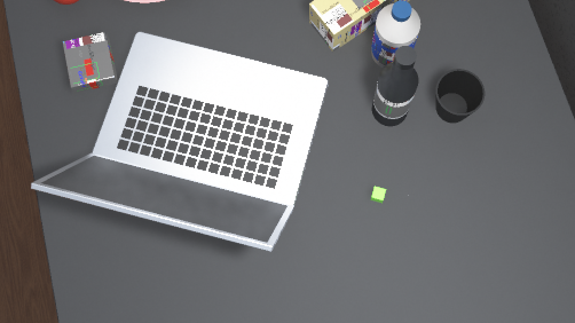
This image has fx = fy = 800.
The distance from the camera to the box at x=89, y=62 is 1.32 m.
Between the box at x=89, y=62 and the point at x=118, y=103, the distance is 0.08 m.
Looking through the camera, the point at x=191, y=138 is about 1.30 m away.
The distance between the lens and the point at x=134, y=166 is 1.27 m.
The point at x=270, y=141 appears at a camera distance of 1.29 m.
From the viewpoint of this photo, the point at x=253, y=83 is 1.32 m away.
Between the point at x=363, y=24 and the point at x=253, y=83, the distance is 0.21 m.
